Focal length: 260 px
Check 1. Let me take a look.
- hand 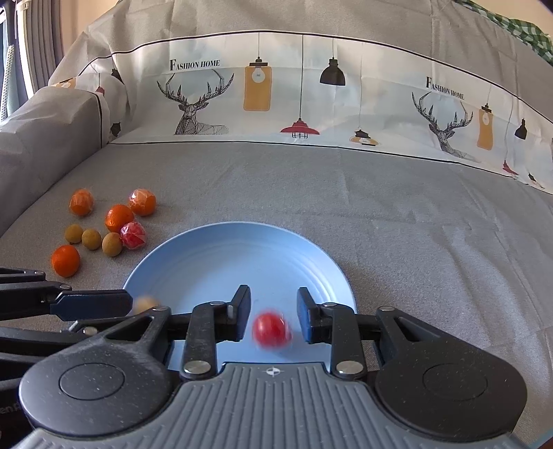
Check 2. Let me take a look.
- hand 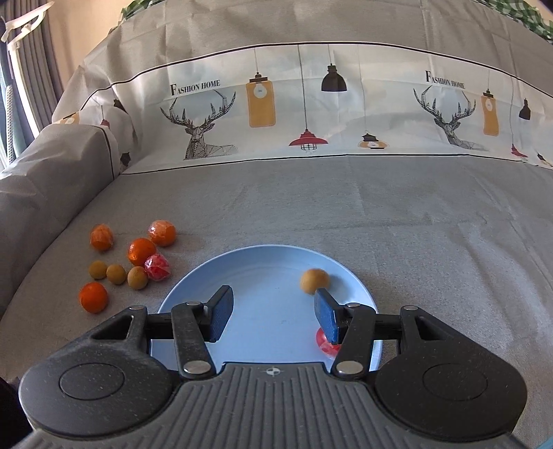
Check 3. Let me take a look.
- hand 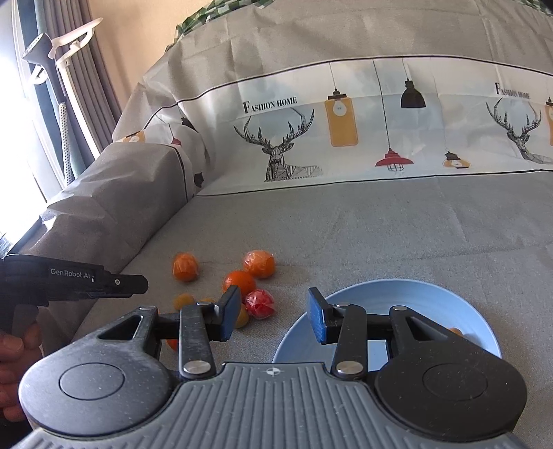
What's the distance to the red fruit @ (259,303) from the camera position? 25.8 cm
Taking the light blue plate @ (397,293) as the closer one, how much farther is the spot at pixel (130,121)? 37.8 cm
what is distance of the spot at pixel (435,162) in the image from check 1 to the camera 45.2 cm
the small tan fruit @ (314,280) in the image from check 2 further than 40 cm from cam no
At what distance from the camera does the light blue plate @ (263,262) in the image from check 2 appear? 27.1 cm
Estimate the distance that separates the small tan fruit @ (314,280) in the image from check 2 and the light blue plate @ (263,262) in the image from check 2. 6.1 cm
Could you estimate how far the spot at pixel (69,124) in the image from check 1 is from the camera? 33.1 cm
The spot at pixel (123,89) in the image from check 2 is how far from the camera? 50.7 cm
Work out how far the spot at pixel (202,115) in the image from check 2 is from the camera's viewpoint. 55.7 cm
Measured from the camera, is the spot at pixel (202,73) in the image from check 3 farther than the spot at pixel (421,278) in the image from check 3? yes
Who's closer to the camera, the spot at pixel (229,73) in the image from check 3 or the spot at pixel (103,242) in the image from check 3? the spot at pixel (103,242) in the image from check 3
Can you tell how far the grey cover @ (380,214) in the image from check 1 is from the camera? 32.3 cm
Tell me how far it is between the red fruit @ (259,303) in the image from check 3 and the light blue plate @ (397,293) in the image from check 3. 13.9 cm
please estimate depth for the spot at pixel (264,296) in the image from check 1 22.8 cm
